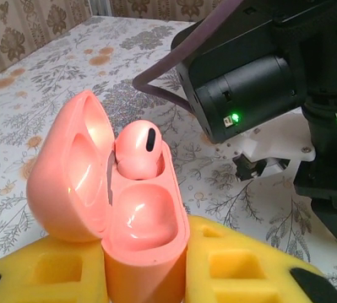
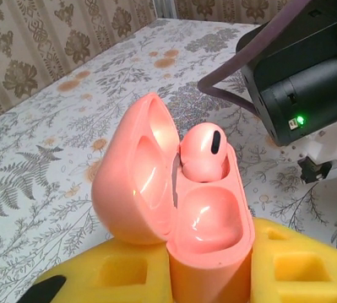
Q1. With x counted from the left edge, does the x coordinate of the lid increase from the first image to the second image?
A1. yes

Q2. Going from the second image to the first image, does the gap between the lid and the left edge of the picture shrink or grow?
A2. shrink

